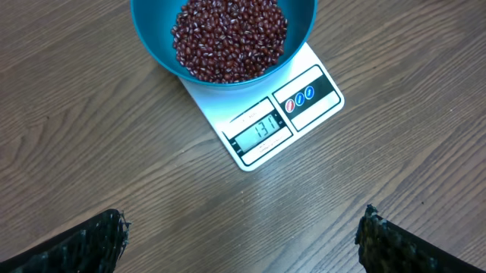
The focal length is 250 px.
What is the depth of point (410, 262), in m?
0.07
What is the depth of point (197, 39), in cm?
26.9
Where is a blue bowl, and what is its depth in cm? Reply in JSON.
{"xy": [154, 12], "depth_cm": 24.9}
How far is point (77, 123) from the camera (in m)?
0.31
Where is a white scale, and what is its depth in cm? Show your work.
Pixel: (262, 114)
Endpoints: (213, 127), (317, 57)
Size in pixels = √((317 - 213)² + (127 - 57)²) = 125 px
Real size ≈ 15.1 cm
Distance = focal length × real size / size in pixels = 250 × 15.1 / 125 = 30.2 cm
